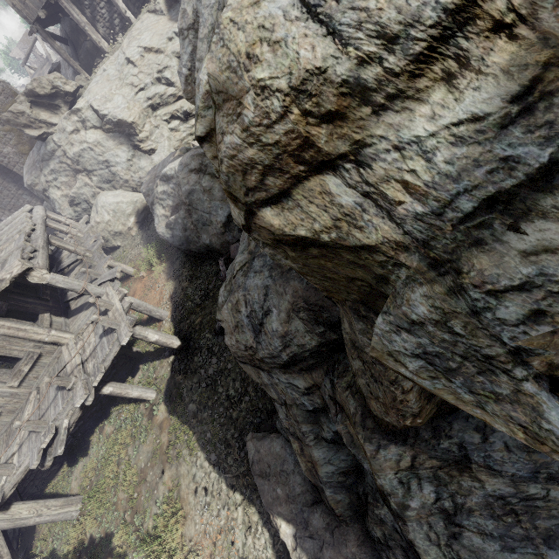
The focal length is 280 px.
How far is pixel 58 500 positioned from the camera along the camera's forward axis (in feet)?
32.0

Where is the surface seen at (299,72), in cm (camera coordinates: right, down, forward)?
(8, -85, 115)

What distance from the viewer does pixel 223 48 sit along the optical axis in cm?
132

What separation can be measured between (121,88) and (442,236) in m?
19.4

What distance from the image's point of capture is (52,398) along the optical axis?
8.98 meters

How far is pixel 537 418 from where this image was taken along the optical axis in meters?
1.17

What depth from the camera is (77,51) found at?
60.6 ft

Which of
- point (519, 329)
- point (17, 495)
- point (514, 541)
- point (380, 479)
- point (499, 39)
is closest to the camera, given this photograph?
point (499, 39)

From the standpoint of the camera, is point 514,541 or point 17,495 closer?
point 514,541

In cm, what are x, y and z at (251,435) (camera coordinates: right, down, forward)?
(-68, 386, 692)

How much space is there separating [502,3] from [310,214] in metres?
0.93

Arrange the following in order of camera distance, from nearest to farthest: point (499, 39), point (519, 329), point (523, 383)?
1. point (499, 39)
2. point (519, 329)
3. point (523, 383)

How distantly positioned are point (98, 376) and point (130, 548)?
5.10m

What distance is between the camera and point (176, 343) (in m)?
9.81

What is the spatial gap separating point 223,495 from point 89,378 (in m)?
5.22

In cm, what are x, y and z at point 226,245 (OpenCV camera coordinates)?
(-194, -124, 1027)

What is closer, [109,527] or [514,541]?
[514,541]

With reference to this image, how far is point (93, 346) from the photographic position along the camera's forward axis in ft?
30.6

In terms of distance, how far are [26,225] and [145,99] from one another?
28.7ft

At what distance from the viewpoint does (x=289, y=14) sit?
3.64 ft

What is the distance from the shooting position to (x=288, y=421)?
5.58 metres

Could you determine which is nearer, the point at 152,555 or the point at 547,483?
the point at 547,483

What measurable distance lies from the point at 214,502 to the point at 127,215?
15194 millimetres
